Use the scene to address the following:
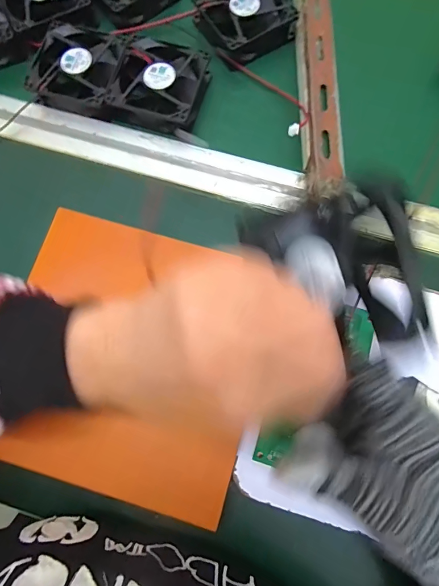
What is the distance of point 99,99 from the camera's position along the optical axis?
327 millimetres

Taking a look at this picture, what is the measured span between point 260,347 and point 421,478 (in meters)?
0.112

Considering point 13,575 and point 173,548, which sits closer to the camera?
point 13,575

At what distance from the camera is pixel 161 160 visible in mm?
336

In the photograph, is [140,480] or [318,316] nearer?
[318,316]

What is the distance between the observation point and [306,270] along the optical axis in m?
0.168

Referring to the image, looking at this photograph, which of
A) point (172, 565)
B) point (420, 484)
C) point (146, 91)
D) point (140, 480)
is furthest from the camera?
point (146, 91)

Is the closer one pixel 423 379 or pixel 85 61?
pixel 85 61

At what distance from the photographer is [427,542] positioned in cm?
15.6

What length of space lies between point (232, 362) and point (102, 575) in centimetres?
15.7

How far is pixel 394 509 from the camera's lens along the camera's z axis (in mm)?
160

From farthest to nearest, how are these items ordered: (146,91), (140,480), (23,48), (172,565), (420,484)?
(23,48) → (146,91) → (140,480) → (172,565) → (420,484)

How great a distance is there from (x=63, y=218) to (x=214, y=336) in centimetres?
23.0

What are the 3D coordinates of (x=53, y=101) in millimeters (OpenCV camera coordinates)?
(-164, -189, 349)

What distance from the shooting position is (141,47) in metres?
0.341

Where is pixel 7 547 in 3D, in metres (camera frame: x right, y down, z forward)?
(-0.124, 0.148, 0.199)

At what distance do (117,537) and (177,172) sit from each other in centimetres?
29.5

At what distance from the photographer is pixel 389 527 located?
0.524ft

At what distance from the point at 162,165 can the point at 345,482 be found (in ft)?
0.968

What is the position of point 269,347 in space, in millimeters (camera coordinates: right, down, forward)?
(19, 21, 131)

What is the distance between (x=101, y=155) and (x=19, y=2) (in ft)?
0.583

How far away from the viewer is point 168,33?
1.193 ft

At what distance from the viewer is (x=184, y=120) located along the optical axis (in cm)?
32.4
